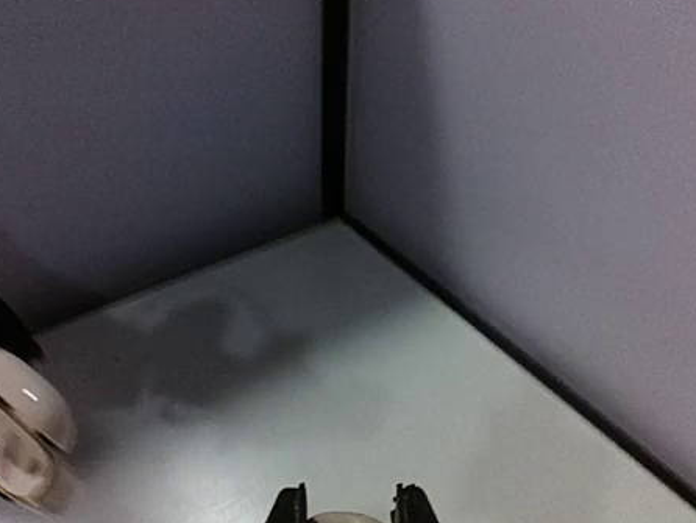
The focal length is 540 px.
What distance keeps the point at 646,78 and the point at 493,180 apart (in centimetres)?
24.6

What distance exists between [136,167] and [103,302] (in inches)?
9.05

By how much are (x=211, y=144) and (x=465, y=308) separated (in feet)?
1.462

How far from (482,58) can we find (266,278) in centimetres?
40.4

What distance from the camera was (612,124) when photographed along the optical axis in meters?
0.458

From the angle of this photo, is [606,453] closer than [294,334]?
Yes

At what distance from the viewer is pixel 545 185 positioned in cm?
56.2

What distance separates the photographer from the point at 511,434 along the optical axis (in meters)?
0.544

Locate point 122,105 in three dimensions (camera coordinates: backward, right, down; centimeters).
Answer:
(-64.0, -29.8, -20.3)

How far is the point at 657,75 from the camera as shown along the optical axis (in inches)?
15.59

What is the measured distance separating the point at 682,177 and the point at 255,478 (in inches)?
19.68

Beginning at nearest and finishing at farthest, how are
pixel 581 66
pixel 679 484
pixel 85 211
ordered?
1. pixel 581 66
2. pixel 679 484
3. pixel 85 211

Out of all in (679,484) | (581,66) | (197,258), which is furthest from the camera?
(197,258)

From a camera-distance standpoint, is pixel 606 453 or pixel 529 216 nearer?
pixel 606 453

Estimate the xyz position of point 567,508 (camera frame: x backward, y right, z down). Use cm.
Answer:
(-47.1, 22.0, 25.1)

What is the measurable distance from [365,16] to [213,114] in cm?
26.0

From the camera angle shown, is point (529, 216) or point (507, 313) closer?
point (529, 216)

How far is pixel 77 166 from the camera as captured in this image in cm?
64.7

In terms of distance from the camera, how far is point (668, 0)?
35.4 centimetres

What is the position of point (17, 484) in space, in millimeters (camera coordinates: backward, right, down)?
(-131, -99, 68)

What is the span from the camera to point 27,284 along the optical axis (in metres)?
0.687

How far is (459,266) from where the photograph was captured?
74.4 centimetres

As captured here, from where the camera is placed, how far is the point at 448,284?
0.781 metres
